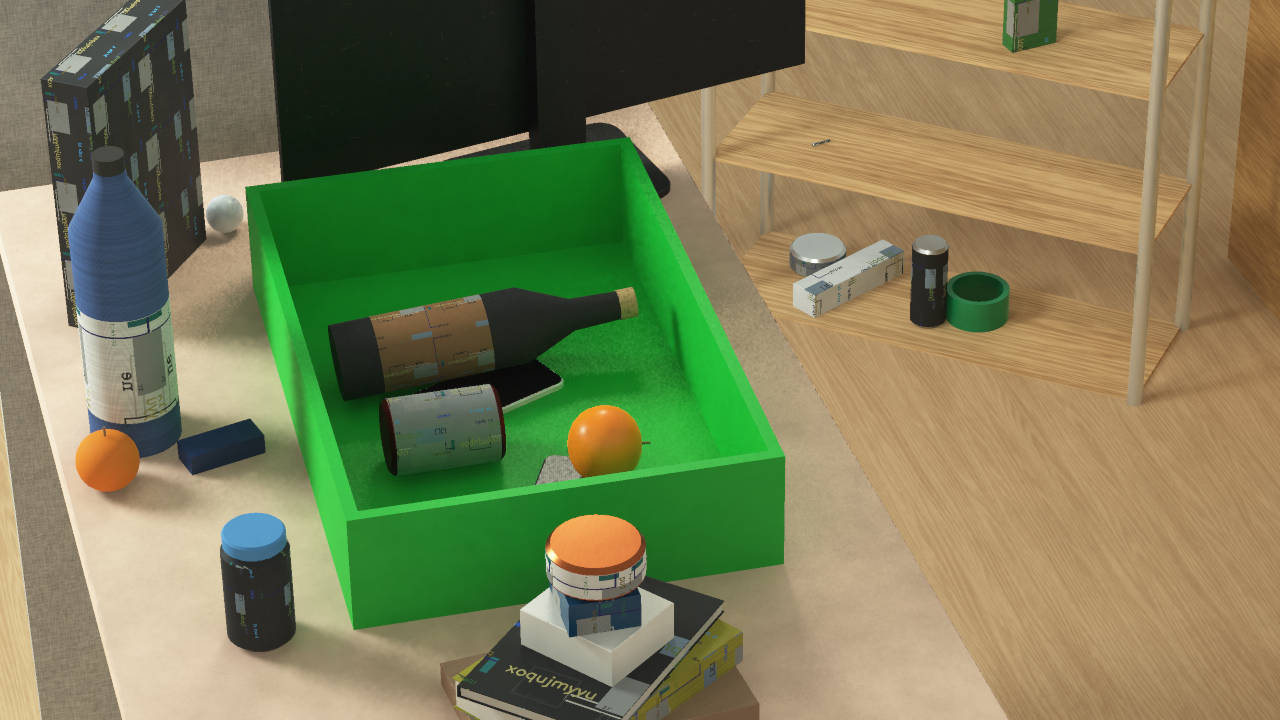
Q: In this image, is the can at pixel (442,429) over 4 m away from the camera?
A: nope
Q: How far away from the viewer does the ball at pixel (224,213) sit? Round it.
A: around 3.9 m
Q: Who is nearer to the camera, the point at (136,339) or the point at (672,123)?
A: the point at (136,339)
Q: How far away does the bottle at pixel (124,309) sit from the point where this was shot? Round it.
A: around 3.4 m
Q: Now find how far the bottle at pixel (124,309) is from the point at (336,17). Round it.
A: around 0.5 m
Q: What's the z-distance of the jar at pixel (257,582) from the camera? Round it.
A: around 3.2 m
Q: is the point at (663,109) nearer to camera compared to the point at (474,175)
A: nope
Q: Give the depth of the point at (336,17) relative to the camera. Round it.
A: around 3.7 m
